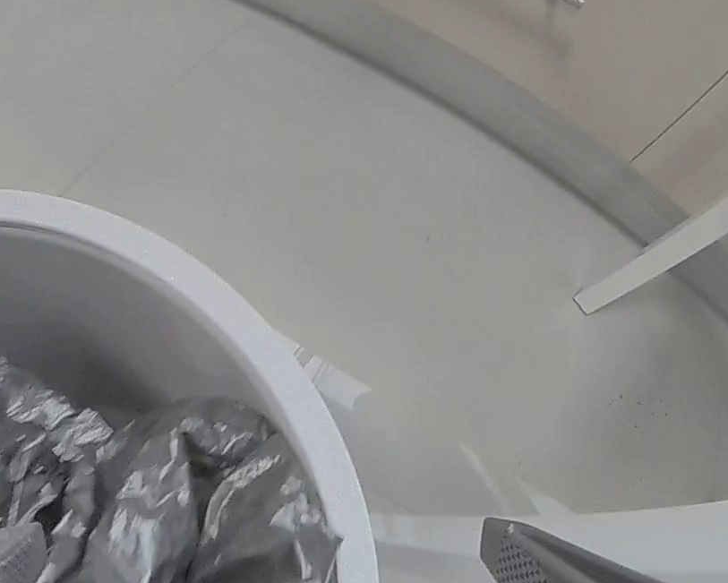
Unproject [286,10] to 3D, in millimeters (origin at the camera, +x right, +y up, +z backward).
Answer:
(-88, 373, -554)

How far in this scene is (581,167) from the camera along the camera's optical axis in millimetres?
574

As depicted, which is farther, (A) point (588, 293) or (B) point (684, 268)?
(B) point (684, 268)

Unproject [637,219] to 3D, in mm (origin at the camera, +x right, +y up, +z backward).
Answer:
(367, 94, -593)

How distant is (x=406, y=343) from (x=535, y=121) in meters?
0.329

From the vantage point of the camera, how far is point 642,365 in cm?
53.2

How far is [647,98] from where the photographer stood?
0.421 m

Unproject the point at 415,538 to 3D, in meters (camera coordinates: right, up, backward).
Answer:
(0.049, -0.201, -0.360)

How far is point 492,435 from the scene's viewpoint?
16.73 inches

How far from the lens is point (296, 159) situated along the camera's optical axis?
0.472 meters

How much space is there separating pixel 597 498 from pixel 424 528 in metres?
0.203

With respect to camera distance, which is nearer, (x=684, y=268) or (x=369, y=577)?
(x=369, y=577)

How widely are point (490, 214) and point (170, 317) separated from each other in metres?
0.460

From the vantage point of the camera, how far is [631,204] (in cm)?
57.9

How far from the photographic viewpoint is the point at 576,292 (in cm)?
53.5

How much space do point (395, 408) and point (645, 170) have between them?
0.377 metres

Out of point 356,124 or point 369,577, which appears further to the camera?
point 356,124

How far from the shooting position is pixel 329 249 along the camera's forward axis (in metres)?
0.441

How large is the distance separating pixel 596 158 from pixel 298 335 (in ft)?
1.371

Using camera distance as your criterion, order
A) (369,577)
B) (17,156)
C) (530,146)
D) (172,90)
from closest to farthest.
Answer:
(369,577)
(17,156)
(172,90)
(530,146)

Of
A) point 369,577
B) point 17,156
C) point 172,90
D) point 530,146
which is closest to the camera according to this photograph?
point 369,577

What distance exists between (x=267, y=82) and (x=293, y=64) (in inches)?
2.00

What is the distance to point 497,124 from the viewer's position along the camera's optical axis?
0.582 m
